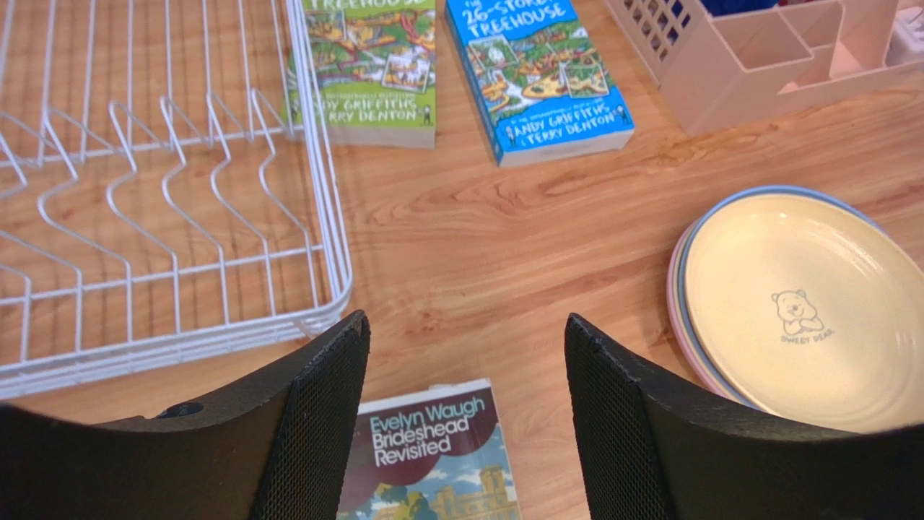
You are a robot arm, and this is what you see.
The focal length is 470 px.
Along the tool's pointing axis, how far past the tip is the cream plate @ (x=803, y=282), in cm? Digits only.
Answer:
16.8
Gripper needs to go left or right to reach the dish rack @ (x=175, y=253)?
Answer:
left
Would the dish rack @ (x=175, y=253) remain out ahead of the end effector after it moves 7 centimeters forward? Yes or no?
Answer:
yes
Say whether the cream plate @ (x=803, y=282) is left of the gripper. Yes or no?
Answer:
no
